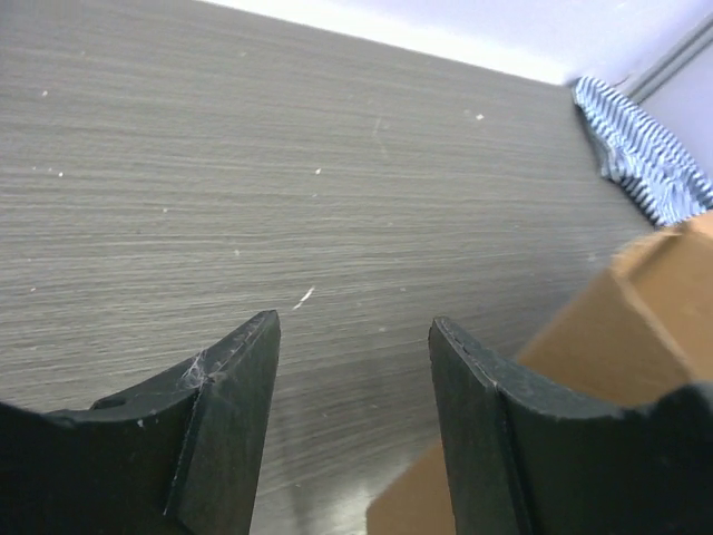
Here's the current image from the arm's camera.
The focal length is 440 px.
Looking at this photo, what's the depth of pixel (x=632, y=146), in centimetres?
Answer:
66.0
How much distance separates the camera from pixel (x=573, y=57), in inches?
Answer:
26.7
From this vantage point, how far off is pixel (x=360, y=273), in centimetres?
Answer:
33.6
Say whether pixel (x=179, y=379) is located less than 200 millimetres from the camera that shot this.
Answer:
Yes.
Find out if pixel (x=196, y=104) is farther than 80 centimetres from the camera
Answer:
No.
